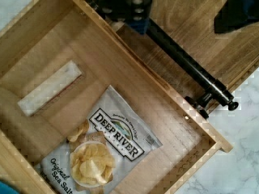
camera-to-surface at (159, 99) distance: 444 millimeters
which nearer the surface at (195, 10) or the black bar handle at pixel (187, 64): the black bar handle at pixel (187, 64)
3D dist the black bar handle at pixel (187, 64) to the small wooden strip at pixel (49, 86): 224 millimeters
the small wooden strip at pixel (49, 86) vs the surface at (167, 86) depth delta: 61 millimeters
